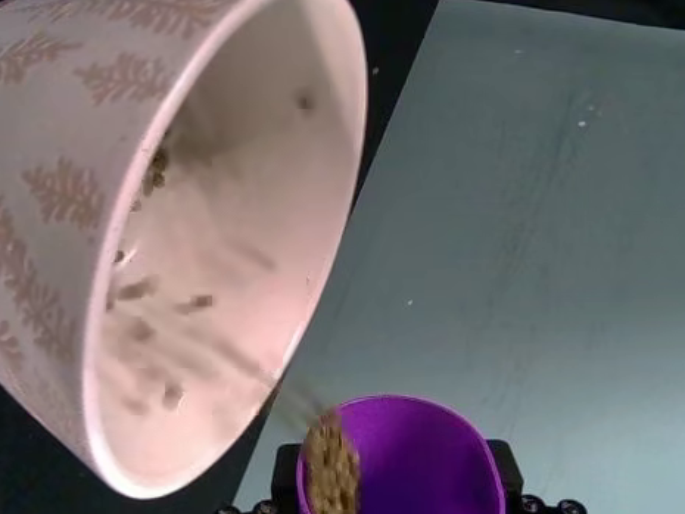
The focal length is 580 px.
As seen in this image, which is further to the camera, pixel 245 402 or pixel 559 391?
pixel 559 391

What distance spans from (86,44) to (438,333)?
691mm

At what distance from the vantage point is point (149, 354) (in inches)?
7.38

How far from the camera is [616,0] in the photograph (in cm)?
73.8

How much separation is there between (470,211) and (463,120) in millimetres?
139

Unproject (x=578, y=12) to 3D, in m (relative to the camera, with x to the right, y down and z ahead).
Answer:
(0.310, -0.322, 0.750)

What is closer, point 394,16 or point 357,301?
point 394,16

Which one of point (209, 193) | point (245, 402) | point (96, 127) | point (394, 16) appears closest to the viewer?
point (96, 127)

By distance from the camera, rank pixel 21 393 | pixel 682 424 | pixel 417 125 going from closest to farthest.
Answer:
pixel 21 393, pixel 682 424, pixel 417 125

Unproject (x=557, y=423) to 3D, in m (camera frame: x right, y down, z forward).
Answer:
(0.266, 0.206, 0.712)

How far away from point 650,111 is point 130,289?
797 mm

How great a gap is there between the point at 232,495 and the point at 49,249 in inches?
16.20

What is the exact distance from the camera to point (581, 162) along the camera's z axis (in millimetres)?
784

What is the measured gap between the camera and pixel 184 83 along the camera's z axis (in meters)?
0.096

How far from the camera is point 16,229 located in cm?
10.2

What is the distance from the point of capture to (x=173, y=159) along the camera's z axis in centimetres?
20.8

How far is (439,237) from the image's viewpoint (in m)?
0.793

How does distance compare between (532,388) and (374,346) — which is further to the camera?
(374,346)

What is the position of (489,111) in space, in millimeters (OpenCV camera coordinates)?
(211, -209, 825)

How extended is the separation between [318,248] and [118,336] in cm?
7.5

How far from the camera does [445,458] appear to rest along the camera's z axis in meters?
0.159

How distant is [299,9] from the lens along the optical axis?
0.464 ft

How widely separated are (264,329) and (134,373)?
4.7 centimetres
